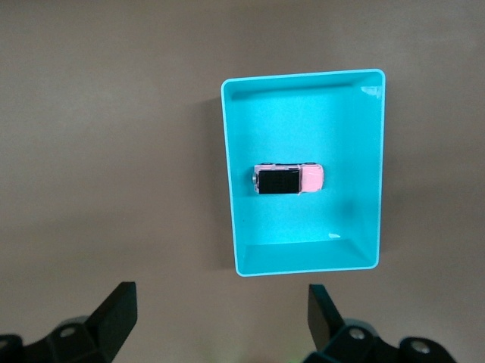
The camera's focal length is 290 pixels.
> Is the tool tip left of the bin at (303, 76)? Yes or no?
yes
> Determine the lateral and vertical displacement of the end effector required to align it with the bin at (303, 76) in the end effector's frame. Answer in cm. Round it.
10 cm right and 18 cm up
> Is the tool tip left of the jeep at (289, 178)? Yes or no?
yes
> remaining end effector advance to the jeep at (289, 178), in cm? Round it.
around 36 cm
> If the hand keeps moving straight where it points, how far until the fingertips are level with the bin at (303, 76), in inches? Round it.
around 11 in
